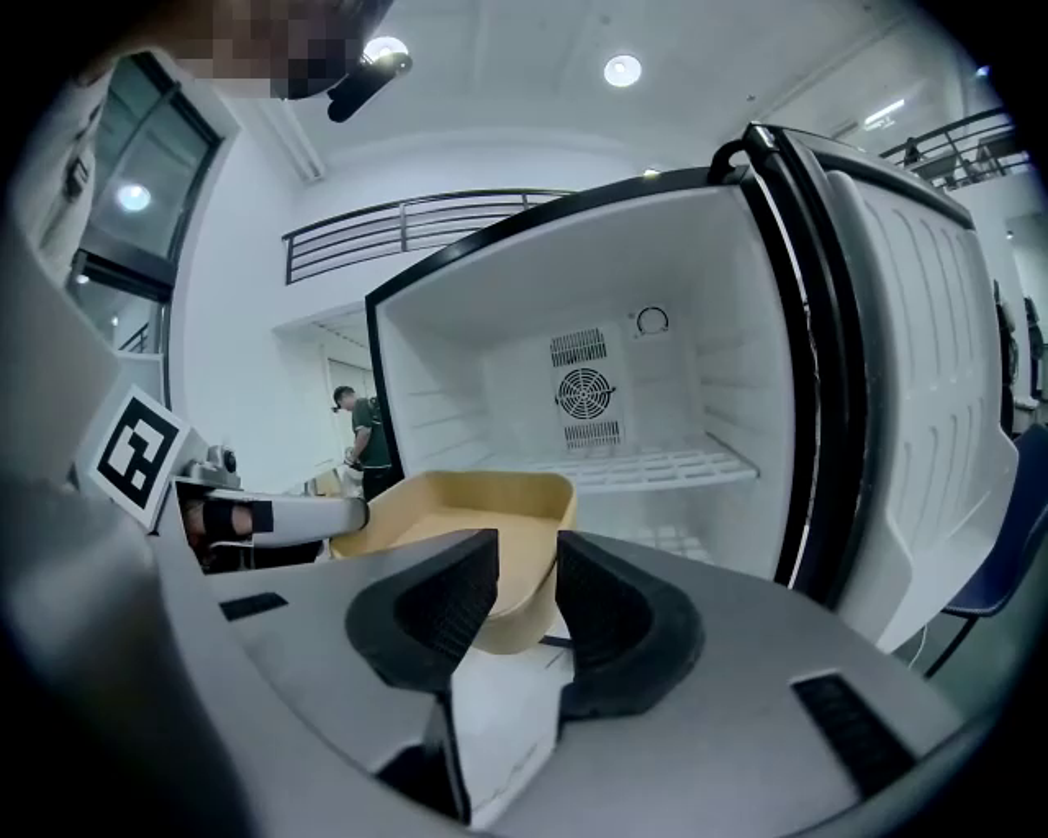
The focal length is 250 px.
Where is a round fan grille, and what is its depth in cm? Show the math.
Position in the image: (583, 396)
Edges: (565, 375), (601, 411)
Apparent size = sqrt((601 - 565)^2 + (411 - 375)^2) = 51 px
Physical size: about 8.0 cm
Distance = focal length * physical size / apparent size = 250 * 8.0 / 51 = 39.2 cm
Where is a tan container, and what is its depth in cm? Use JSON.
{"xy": [518, 504], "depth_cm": 18.1}
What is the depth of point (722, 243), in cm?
15.7
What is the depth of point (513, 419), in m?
0.444
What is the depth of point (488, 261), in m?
0.210
